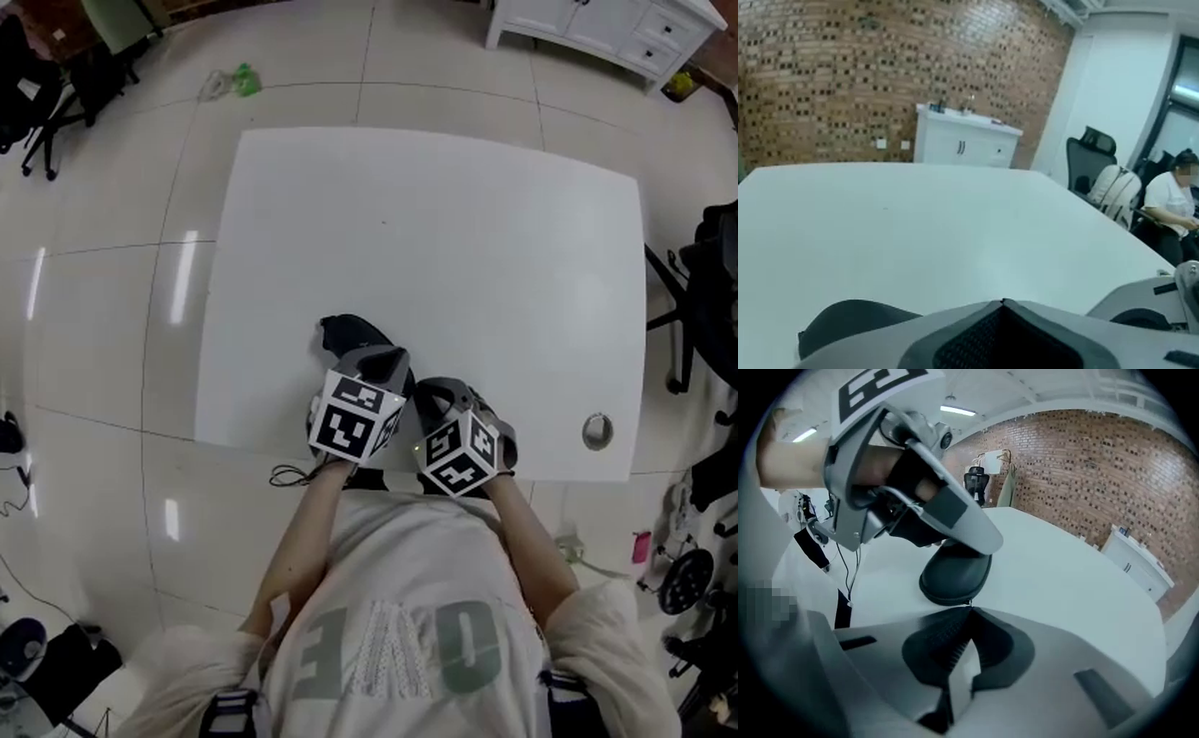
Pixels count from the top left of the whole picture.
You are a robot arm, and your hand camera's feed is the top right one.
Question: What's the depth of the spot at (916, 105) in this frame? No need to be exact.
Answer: Approx. 176 centimeters.

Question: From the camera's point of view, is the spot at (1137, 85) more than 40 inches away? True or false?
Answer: True.

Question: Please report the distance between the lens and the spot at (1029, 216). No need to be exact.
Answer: Approx. 31 centimeters.

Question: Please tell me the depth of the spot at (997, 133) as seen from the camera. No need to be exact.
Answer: Approx. 173 centimeters.

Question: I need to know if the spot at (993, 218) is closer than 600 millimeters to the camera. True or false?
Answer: True.

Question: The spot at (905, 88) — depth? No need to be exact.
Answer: Approx. 165 centimeters.

